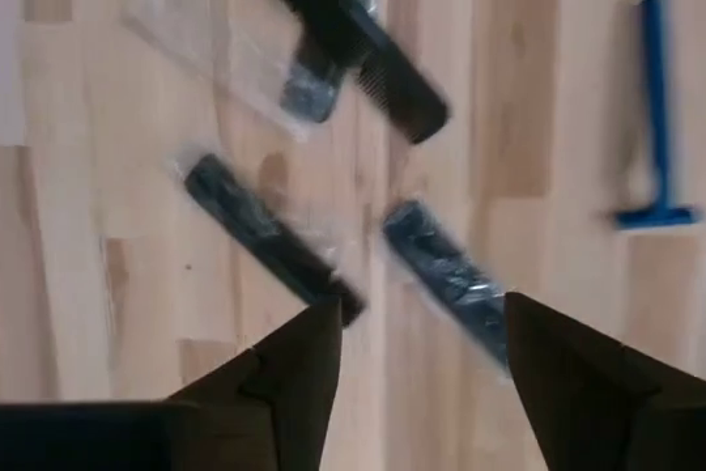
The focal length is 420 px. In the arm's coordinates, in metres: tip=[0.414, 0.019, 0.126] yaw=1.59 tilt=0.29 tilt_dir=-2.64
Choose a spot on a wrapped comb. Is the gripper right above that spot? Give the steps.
Wrapped comb: at (453, 283)
Where the gripper would land: (438, 244)
Gap right in the picture: about 0.009 m
Gap up in the picture: about -0.022 m
Picture right, in the arm's axes = (cos(yaw), sin(yaw)) = (cos(1.59), sin(1.59)) = (-0.019, 1.000)
Picture up, in the arm's axes = (-sin(yaw), cos(yaw)) = (-1.000, -0.019)
Move = gap right * picture right + gap up * picture up = 0.009 * (-0.019, 1.000) + (-0.022) * (-1.000, -0.019) = (0.022, 0.009) m
Target = tip + move = (0.414, 0.019) + (0.022, 0.009) = (0.436, 0.028) m
Distance to move = sqrt(0.022^2 + 0.009^2) = 0.024 m
Lined up (within 0.02 m)? 0.024 >= 0.02, so no
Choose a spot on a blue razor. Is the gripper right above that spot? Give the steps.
Blue razor: at (654, 118)
Where the gripper would land: (438, 244)
Gap right in the picture: about 0.106 m
Gap up in the picture: about 0.066 m
Picture right, in the arm's axes = (cos(yaw), sin(yaw)) = (cos(1.59), sin(1.59)) = (-0.019, 1.000)
Picture up, in the arm's axes = (-sin(yaw), cos(yaw)) = (-1.000, -0.019)
Move = gap right * picture right + gap up * picture up = 0.106 * (-0.019, 1.000) + 0.066 * (-1.000, -0.019) = (-0.068, 0.105) m
Target = tip + move = (0.414, 0.019) + (-0.068, 0.105) = (0.346, 0.124) m
Distance to move = sqrt((-0.068)^2 + 0.105^2) = 0.125 m
Lined up (within 0.02 m)? 0.125 >= 0.02, so no
